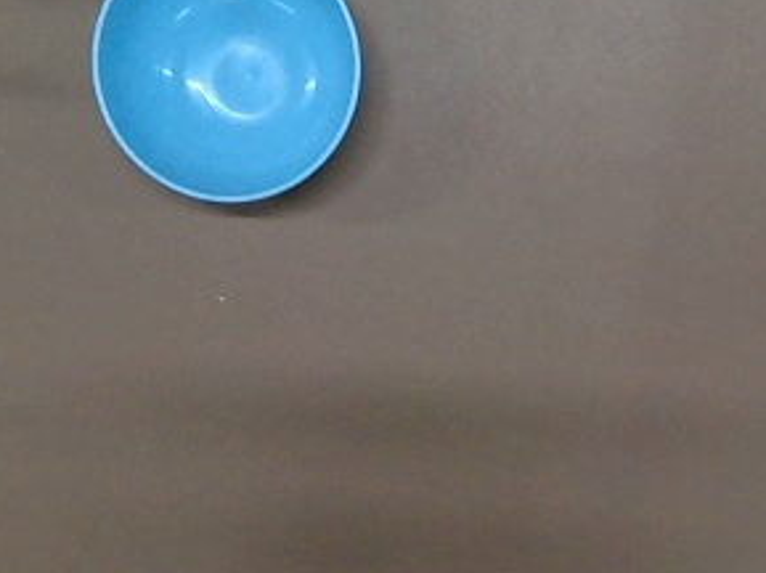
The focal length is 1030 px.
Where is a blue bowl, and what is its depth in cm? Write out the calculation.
Position in the image: (226, 43)
Edges: (94, 64), (359, 64)
Apparent size = 359 - 94 = 265 px
Physical size ≈ 13.3 cm
Distance = focal length · physical size / apparent size = 1030 · 13.3 / 265 = 51.7 cm
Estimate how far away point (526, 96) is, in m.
0.561
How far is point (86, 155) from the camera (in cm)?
56.8
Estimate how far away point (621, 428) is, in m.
0.591
